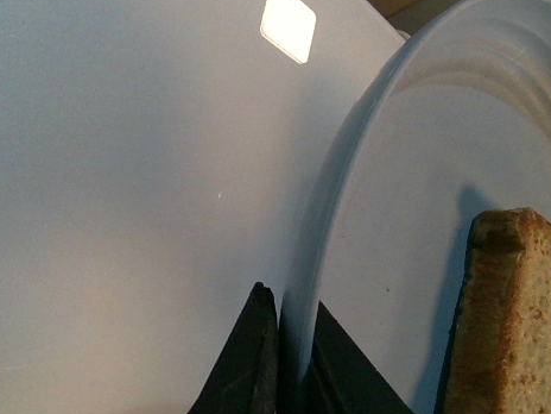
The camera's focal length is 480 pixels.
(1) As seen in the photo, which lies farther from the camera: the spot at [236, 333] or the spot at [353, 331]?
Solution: The spot at [353, 331]
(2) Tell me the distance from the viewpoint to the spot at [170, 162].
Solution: 0.402 m
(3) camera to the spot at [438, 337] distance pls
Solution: 0.141 m
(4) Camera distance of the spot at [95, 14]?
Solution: 0.374 m
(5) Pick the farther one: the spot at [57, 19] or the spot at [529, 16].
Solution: The spot at [57, 19]
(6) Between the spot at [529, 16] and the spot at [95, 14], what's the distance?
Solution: 0.333 m
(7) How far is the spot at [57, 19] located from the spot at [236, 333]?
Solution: 0.356 m
